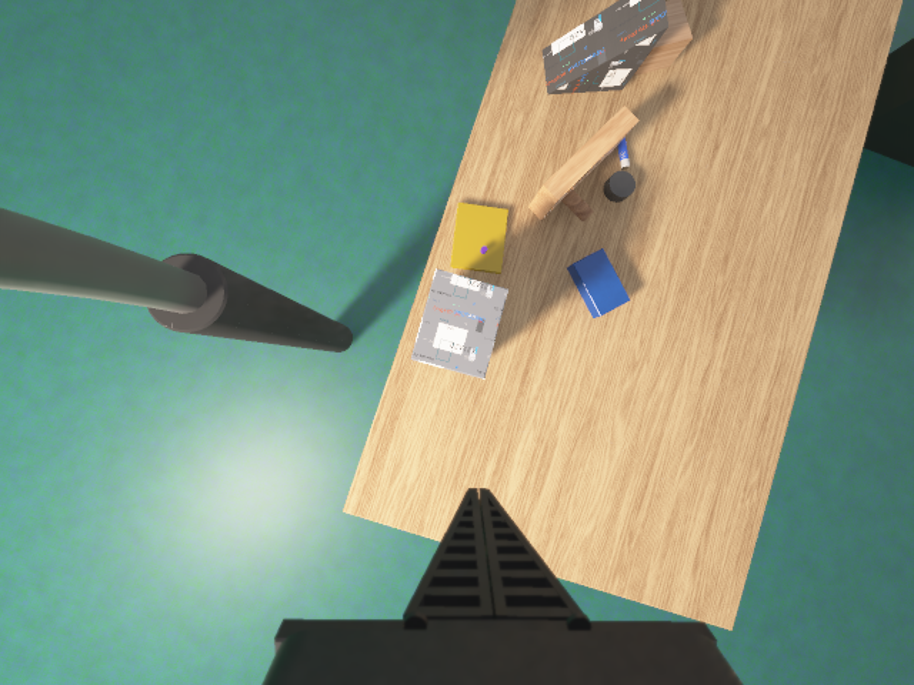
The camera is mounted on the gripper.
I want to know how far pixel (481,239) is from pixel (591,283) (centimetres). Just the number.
14
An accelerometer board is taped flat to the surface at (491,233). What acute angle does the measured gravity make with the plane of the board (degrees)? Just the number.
90
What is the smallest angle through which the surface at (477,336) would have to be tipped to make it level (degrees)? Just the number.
0
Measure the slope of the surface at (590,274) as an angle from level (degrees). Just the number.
1
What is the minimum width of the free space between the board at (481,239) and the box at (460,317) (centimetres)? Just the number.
4
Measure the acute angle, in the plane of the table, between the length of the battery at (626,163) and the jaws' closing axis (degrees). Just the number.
80
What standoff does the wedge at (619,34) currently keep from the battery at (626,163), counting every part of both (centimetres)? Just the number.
6
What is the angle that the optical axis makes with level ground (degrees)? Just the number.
85
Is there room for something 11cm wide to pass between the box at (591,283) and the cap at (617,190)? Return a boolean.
false
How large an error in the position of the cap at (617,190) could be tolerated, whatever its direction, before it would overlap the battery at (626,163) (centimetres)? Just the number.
1
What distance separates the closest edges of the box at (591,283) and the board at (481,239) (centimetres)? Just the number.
8
